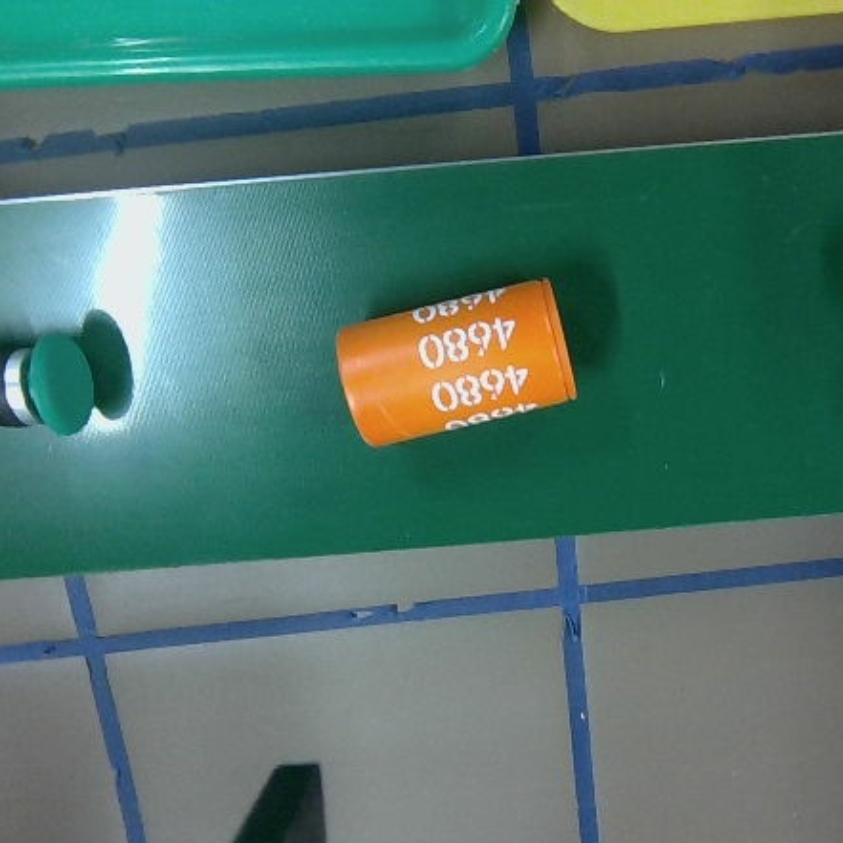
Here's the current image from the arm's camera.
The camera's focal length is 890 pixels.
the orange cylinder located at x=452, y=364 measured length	8.0cm
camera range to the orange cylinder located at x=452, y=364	31.1cm
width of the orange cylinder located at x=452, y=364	4.5cm
